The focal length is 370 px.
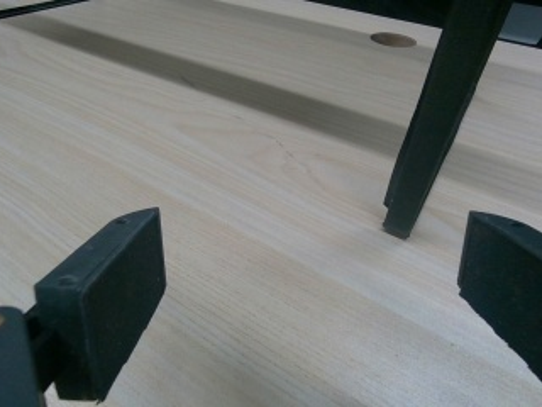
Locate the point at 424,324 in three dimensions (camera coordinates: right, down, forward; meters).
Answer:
(0.036, 0.028, 0.085)

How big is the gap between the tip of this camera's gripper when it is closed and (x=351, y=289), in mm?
26

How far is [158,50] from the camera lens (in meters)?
0.218

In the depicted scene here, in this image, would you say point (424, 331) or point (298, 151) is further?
point (298, 151)

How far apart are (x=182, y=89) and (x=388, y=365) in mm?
150

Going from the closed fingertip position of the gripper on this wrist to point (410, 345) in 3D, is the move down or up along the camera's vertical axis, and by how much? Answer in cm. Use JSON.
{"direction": "down", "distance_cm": 2.3}

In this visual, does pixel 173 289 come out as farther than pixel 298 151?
No

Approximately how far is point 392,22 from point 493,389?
29.2 centimetres

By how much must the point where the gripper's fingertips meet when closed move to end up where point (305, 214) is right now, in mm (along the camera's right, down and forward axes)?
(0, -5, 0)

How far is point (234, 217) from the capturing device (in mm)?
110

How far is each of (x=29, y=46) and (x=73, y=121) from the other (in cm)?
10.3

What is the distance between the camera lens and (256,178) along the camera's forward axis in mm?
125

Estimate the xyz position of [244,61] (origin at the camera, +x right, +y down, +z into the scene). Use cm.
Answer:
(-1.5, -8.0, 20.9)

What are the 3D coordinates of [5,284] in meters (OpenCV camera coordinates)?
(-0.064, 0.019, 0.089)

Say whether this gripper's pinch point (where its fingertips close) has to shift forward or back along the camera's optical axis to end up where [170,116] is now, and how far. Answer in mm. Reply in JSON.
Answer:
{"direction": "forward", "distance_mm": 44}

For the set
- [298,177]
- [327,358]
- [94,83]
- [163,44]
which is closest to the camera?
[327,358]

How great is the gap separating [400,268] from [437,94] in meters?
0.046

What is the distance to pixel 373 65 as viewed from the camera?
21.5 centimetres

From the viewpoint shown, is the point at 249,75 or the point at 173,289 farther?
the point at 249,75

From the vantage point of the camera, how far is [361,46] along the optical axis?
24.0 centimetres

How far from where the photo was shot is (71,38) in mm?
226

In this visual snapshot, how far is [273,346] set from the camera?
7.9 cm

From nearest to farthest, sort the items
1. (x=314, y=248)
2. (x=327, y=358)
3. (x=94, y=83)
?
(x=327, y=358), (x=314, y=248), (x=94, y=83)

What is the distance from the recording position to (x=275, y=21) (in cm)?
27.9

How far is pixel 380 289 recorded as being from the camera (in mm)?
92

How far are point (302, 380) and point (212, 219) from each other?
52mm

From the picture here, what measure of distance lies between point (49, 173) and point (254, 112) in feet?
0.271
